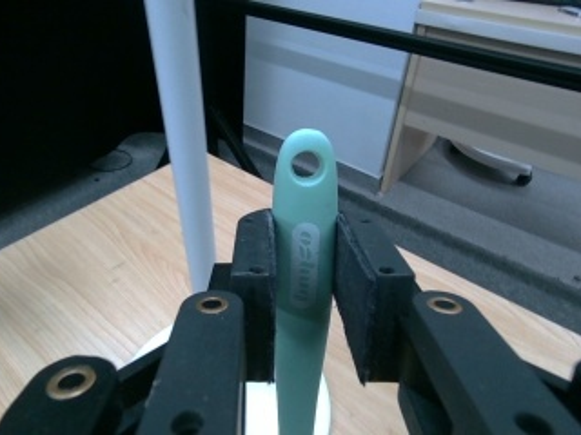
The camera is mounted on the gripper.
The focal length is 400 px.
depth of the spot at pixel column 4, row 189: 4.5ft.
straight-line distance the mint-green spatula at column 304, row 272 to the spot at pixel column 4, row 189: 5.4ft.
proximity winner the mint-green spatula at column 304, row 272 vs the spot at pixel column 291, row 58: The mint-green spatula at column 304, row 272.
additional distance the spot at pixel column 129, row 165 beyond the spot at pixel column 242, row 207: 3.8ft.
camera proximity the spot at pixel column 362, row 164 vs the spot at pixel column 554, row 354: The spot at pixel column 554, row 354.
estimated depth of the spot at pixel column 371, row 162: 5.4ft.
